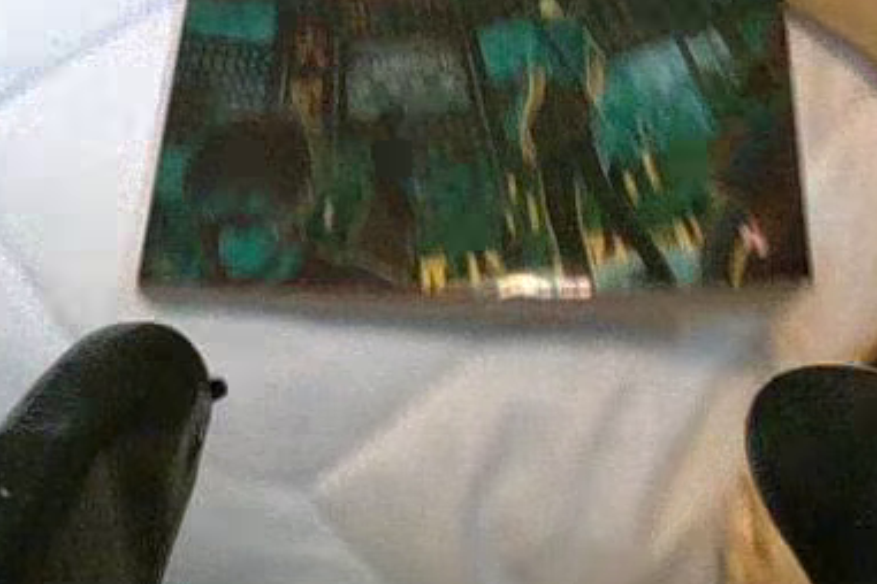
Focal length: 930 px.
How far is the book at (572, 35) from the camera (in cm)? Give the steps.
Actual size ~ 14.5 cm
Edge pixels: (182, 35), (783, 35)
Size in pixels = 783 - 182 = 601 px
Depth = focal length * actual size / size in pixels = 930 * 14.5 / 601 = 22.4 cm
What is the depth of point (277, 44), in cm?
23.3
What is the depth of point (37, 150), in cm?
23.3
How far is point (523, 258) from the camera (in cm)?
20.3
